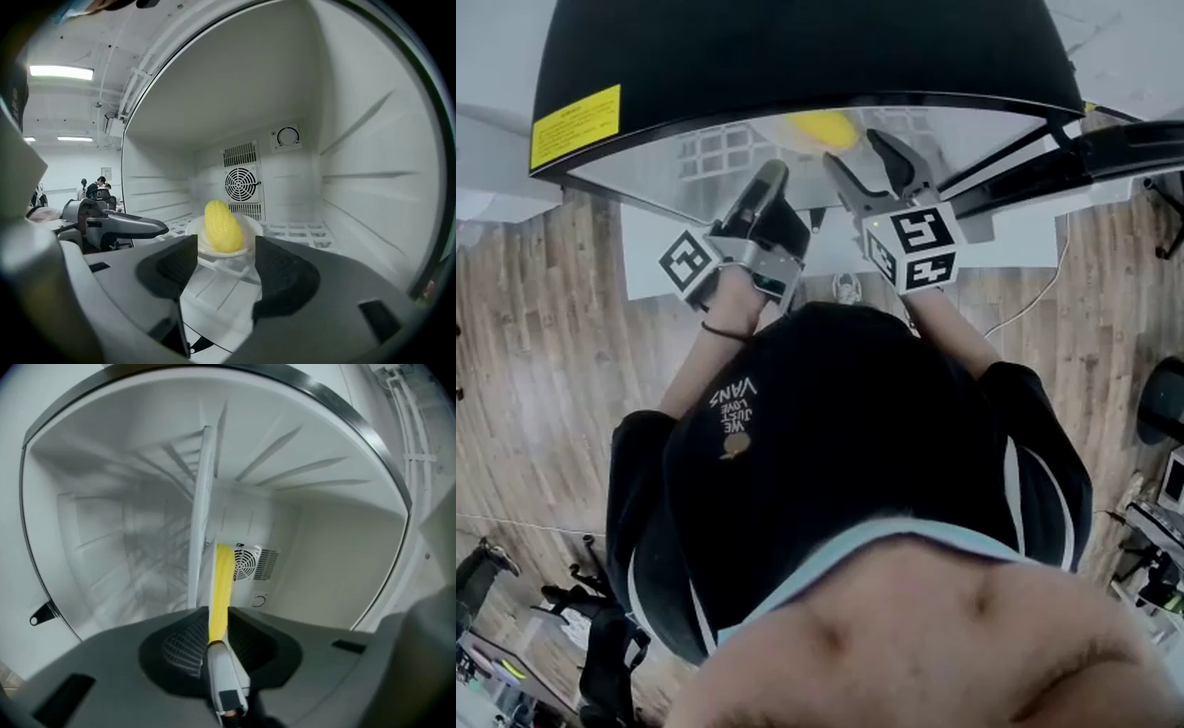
How much distance separates the camera from the thin yellow strip @ (221, 583), in metres?
Answer: 0.160
What's nearer the camera in this picture, the point at (300, 593) or the point at (150, 585)?
Answer: point at (300, 593)
In the actual world, the thin yellow strip @ (221, 583) is how far from the point at (164, 524), in metres?
Answer: 0.175
How far do you reckon the point at (165, 577) is from the point at (259, 600), in metres?
Answer: 0.276
Let me know the depth of the point at (259, 600). I need it in metres.
Answer: 0.337
i need the depth for the point at (164, 524)
I need it in metres.
Answer: 0.234
